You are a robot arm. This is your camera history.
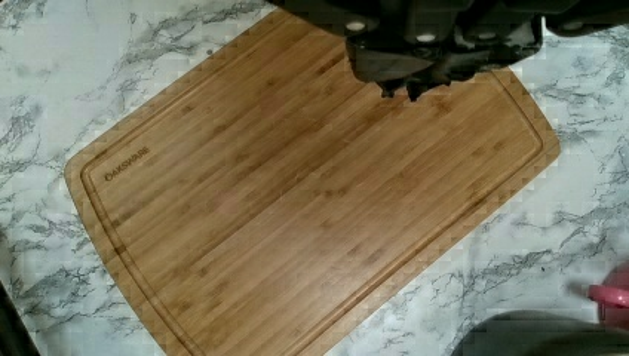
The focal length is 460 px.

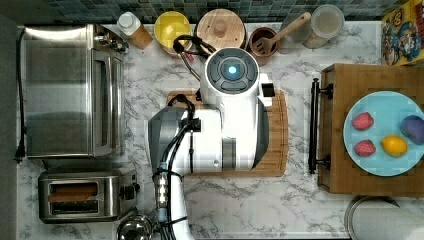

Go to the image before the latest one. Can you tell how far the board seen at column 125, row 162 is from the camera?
17.7 inches
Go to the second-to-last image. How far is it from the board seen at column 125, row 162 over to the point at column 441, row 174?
12.1 inches
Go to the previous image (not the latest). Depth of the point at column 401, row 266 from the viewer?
16.6 inches
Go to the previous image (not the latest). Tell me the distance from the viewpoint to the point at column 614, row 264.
16.9 inches
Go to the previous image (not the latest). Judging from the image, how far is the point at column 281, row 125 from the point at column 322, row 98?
1.9 inches
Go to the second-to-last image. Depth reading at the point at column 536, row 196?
17.3 inches
